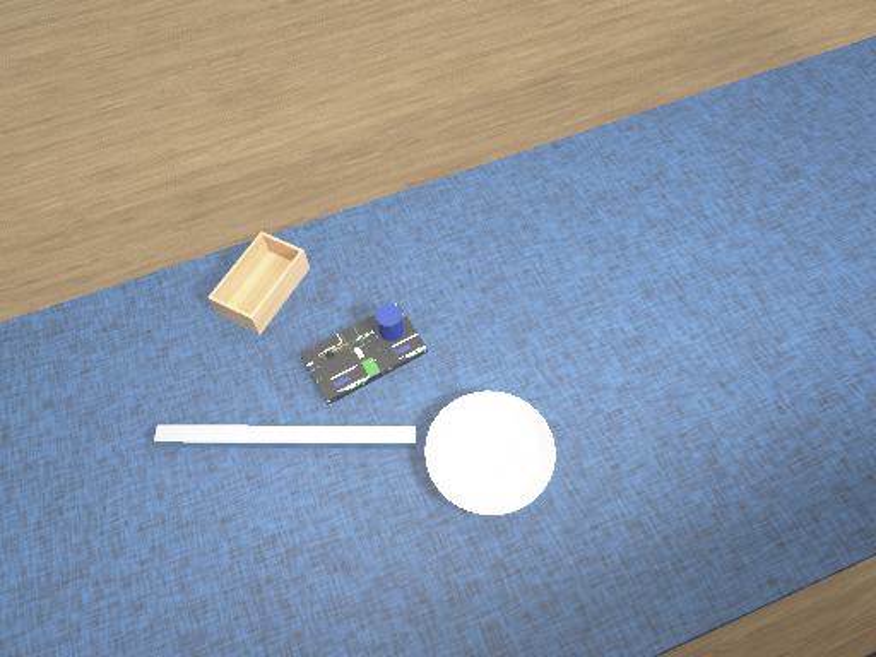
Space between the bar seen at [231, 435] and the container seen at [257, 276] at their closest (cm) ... 11.4 cm
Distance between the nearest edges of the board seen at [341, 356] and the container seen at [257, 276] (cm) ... 5.7 cm
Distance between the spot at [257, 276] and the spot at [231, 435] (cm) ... 20.2 cm
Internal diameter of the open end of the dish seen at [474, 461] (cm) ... 12.3 cm
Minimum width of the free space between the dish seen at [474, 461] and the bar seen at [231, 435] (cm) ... 1.4 cm
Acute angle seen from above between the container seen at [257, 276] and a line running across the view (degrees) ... 62 degrees
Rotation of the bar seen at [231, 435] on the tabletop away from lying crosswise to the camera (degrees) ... 1 degree
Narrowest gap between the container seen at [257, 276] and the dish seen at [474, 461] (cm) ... 22.7 cm
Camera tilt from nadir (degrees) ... 30 degrees
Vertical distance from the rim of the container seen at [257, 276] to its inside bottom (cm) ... 3.2 cm
